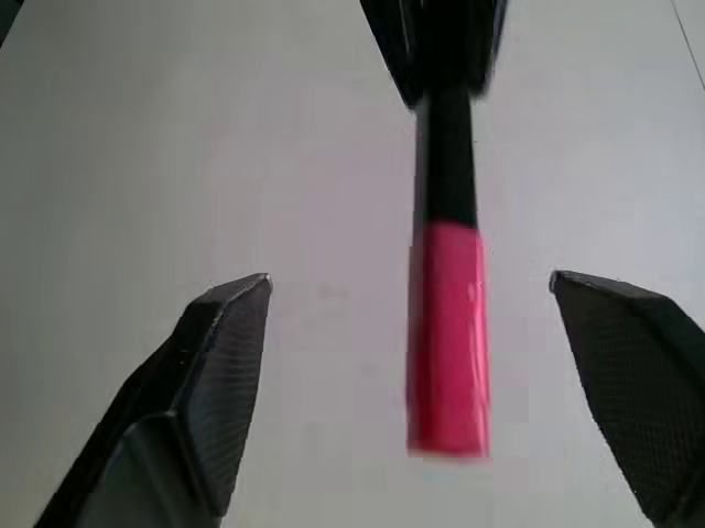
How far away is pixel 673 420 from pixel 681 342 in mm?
12

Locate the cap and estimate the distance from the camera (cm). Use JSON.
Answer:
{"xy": [446, 334], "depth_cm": 8.4}

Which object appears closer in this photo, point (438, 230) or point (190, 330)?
point (190, 330)

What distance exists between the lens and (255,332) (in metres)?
0.09

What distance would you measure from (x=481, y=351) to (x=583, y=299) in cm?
2.4

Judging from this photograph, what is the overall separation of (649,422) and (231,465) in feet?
0.22

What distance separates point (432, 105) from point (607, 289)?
0.06 meters

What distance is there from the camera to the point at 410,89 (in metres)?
0.10

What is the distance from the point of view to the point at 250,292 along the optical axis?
8.8 centimetres

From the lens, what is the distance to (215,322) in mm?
71

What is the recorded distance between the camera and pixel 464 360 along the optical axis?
82mm

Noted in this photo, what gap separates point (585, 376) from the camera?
0.09 meters

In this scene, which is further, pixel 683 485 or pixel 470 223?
pixel 470 223

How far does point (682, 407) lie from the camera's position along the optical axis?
0.06 metres

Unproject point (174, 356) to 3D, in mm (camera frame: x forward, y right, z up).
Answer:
(65, -26, -14)

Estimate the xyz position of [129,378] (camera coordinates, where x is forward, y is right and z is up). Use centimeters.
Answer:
(6.4, -3.2, -1.7)

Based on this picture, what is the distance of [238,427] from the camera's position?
3.02 inches

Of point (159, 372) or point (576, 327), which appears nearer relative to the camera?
point (159, 372)
